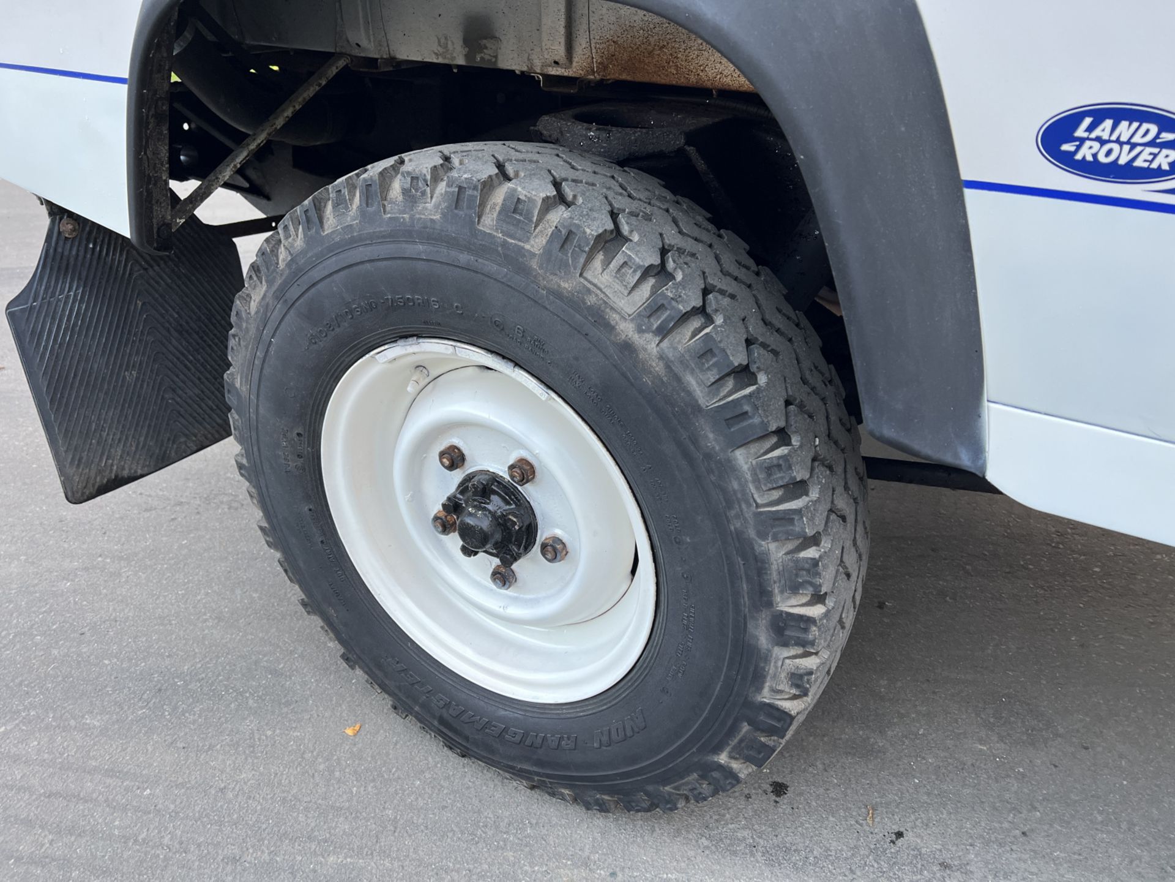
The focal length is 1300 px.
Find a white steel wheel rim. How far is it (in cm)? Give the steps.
Position in the image: (430, 567)
Opposite edges: (360, 359), (617, 680)
Apparent size = sqrt((617 - 360)^2 + (680 - 359)^2) = 411 px
Actual size: about 44.9 cm
Depth = focal length * actual size / apparent size = 1300 * 44.9 / 411 = 142.0 cm
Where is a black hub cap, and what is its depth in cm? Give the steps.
Position in the image: (492, 517)
Opposite edges: (458, 484), (527, 552)
Apparent size = sqrt((527 - 458)^2 + (552 - 484)^2) = 97 px
Actual size: about 10.3 cm
Depth = focal length * actual size / apparent size = 1300 * 10.3 / 97 = 138.0 cm
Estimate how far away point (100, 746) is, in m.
1.560
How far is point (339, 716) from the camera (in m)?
1.600
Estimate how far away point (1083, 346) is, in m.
1.014
